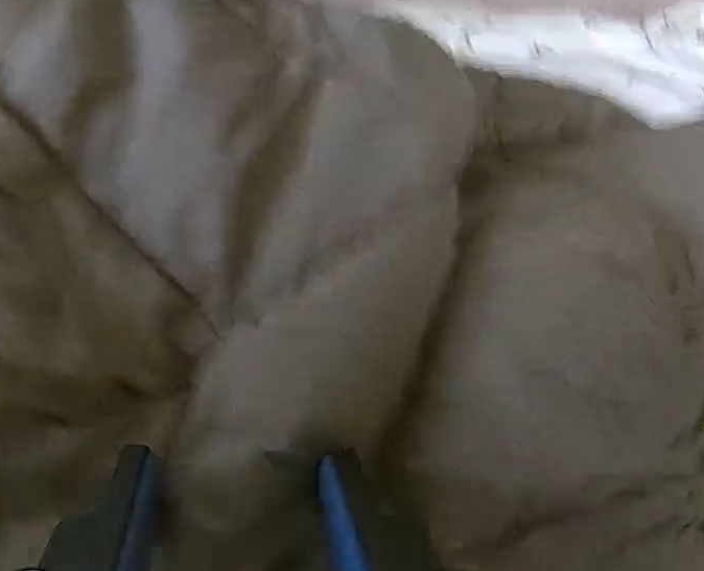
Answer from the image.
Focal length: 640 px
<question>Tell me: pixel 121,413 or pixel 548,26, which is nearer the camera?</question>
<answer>Pixel 121,413</answer>
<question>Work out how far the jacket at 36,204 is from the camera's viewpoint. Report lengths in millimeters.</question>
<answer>144 mm</answer>
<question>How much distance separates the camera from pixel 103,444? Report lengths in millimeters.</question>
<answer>125 mm</answer>
